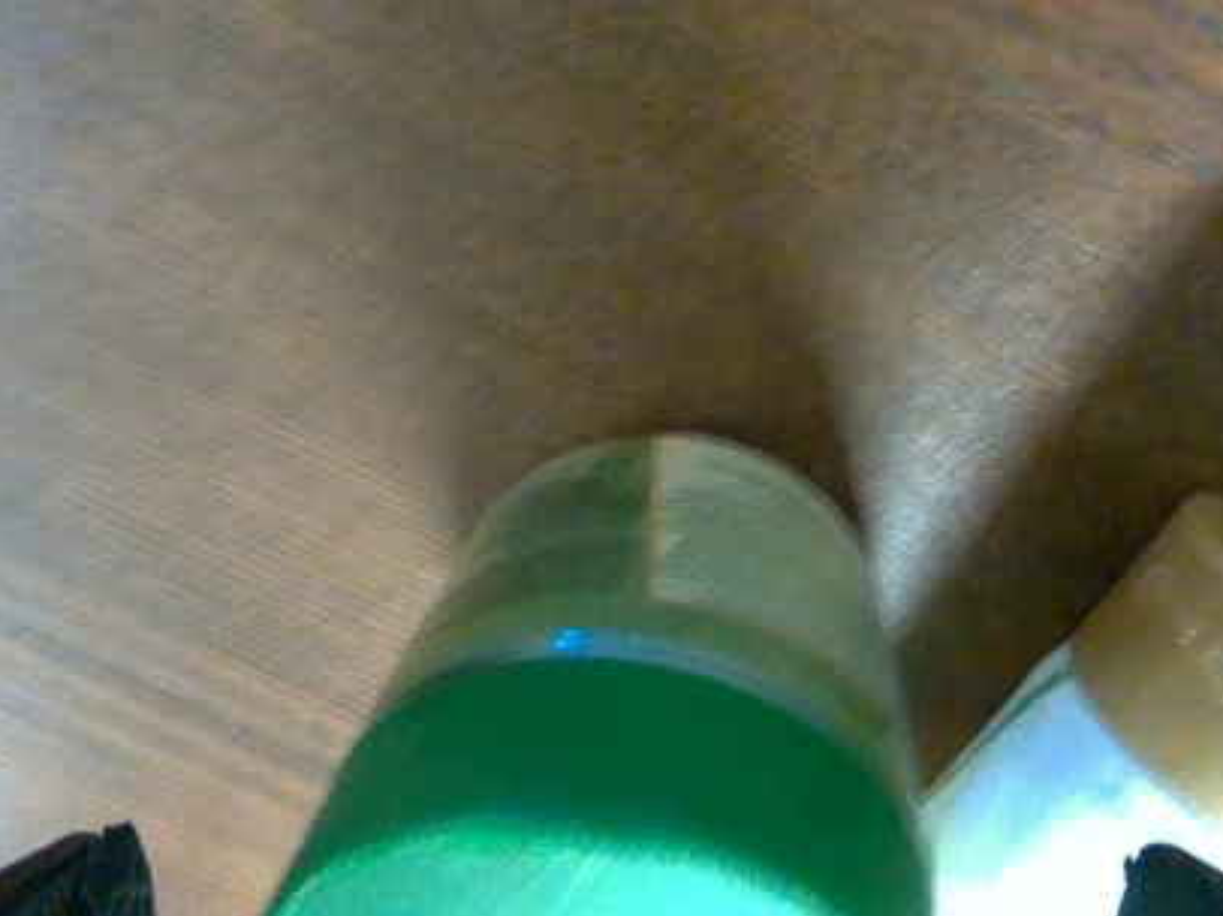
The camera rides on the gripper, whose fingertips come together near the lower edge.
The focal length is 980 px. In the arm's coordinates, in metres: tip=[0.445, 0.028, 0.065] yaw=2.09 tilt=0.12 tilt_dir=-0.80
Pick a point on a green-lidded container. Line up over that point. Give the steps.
Green-lidded container: at (600, 902)
Going straight down, the gripper lands at: (606, 897)
Error right in the picture ≈ 0.000 m
Error up in the picture ≈ 0.013 m
Picture right, in the arm's axes = (cos(yaw), sin(yaw)) = (cos(2.09), sin(2.09)) = (-0.496, 0.868)
Picture up, in the arm's axes = (-sin(yaw), cos(yaw)) = (-0.868, -0.496)
Move = error right × picture right + error up × picture up = 0.000 × (-0.496, 0.868) + 0.013 × (-0.868, -0.496) = (-0.011, -0.006) m
New position = tip + move = (0.445, 0.028) + (-0.011, -0.006) = (0.434, 0.022) m
Distance to move = √((-0.011)² + (-0.006)²) = 0.013 m
Lined up before the move (within 0.02 m)? 0.013 < 0.02, so yes
